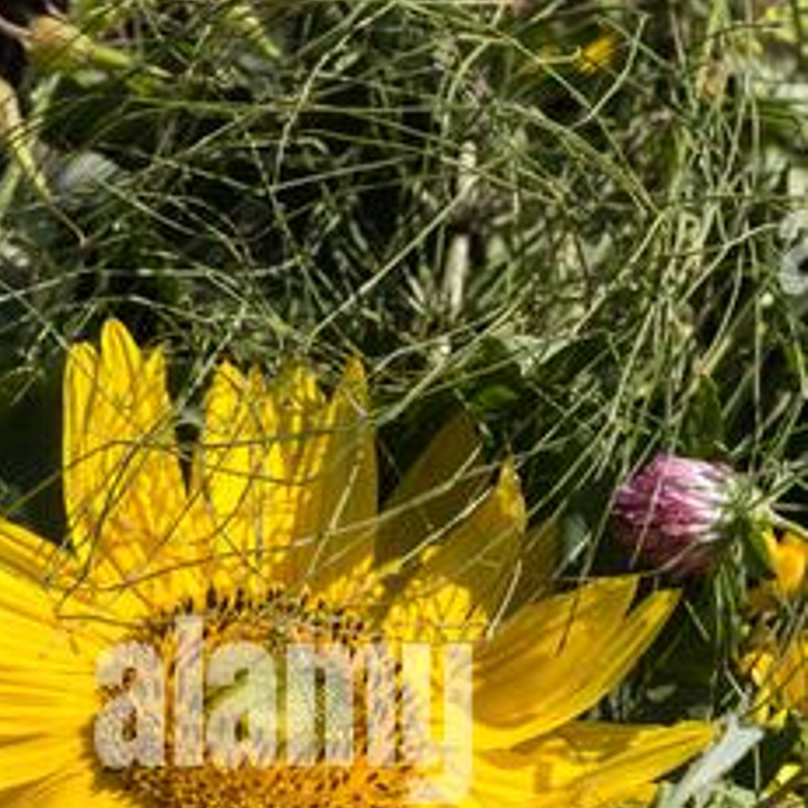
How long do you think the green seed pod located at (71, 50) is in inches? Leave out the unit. 0.8
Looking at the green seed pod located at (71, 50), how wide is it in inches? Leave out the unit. 0.3
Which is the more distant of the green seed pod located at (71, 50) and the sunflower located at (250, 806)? green seed pod
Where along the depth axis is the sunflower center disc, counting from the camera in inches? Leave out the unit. 25.5
